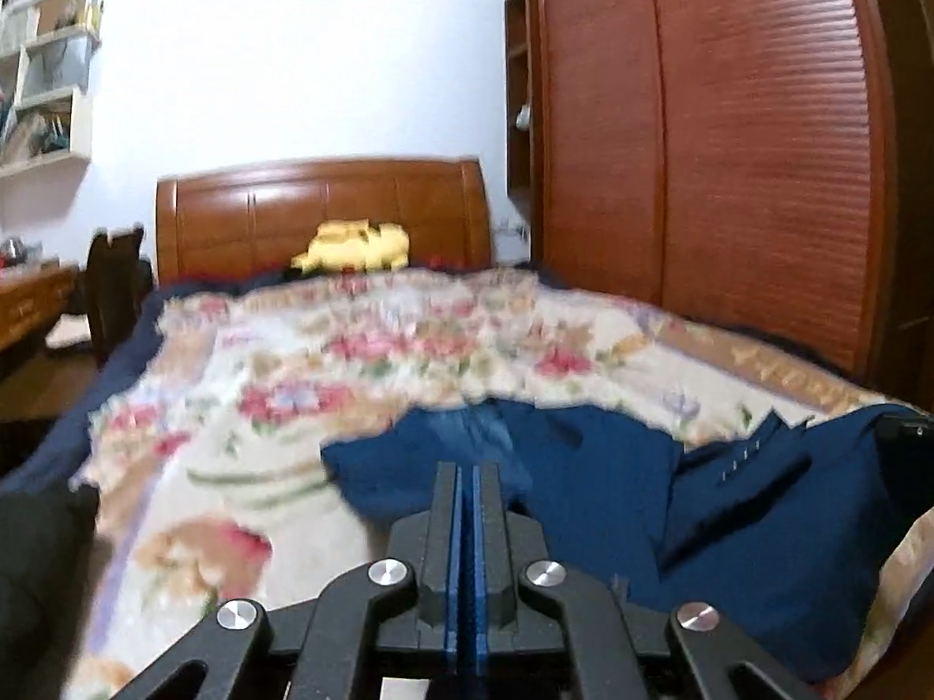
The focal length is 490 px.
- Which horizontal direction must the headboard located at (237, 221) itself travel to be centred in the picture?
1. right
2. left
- 1
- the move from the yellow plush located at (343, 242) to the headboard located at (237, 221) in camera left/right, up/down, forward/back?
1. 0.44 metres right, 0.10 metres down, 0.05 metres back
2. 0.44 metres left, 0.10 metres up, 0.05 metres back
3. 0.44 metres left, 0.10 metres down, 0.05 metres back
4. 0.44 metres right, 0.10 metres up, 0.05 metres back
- 2
